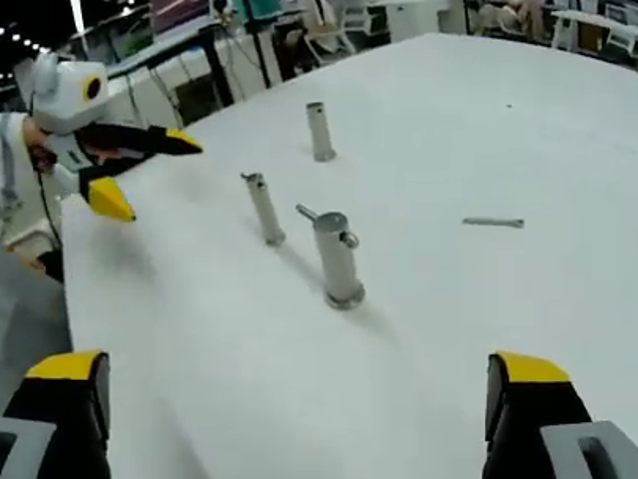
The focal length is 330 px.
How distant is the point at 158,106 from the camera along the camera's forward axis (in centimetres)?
147.9

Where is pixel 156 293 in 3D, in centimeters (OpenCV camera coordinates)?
(-13.4, 4.8, 25.3)

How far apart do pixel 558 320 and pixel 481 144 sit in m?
0.232

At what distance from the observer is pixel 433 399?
156mm

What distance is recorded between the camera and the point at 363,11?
2997 millimetres

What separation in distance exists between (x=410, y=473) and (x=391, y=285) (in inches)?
4.87

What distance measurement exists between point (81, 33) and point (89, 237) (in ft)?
18.136

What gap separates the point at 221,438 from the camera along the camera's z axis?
0.514ft

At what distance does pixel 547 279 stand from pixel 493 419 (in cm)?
15.8

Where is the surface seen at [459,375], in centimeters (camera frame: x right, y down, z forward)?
(7.8, 7.6, 16.3)

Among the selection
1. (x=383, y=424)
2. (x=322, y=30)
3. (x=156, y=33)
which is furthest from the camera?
(x=322, y=30)

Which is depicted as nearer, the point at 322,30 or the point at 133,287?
the point at 133,287

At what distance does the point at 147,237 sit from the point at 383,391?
27.9 centimetres

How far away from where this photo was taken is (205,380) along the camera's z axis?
0.188 m

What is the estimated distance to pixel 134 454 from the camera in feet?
0.484

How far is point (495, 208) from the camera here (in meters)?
0.255

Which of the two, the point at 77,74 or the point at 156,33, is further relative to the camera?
the point at 156,33

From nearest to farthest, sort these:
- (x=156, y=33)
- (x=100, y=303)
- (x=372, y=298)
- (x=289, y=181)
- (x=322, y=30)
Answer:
(x=372, y=298)
(x=100, y=303)
(x=289, y=181)
(x=156, y=33)
(x=322, y=30)

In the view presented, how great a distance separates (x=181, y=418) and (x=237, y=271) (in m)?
0.124

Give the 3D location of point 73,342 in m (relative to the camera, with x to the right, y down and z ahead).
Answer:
(-0.206, 0.094, 0.219)

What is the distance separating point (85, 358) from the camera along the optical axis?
8.3 cm

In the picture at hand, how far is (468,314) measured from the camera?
190 millimetres
